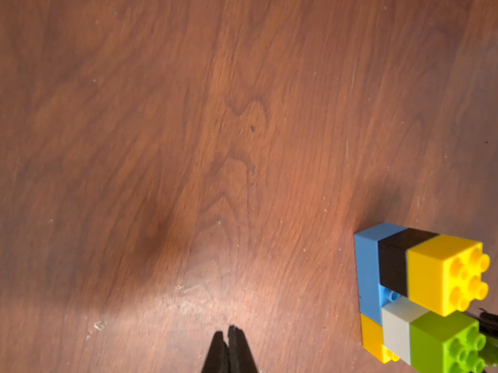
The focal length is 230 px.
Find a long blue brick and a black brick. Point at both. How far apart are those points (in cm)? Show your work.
Long blue brick: at (366, 270), depth ~ 16.3 cm
Black brick: at (392, 262), depth ~ 14.4 cm
Difference across the image ~ 1.1 cm
Depth difference = 16.3 - 14.4 = 1.9 cm
Straight-line distance = sqrt(difference across the image**2 + depth difference**2) = sqrt(1.1**2 + 1.9**2) = 2.2 cm
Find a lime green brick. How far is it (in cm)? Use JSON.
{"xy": [437, 346], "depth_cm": 12.9}
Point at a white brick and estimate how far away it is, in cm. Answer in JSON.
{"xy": [396, 329], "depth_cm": 15.1}
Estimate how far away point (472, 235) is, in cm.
21.3
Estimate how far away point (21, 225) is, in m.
0.103
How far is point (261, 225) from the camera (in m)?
0.142
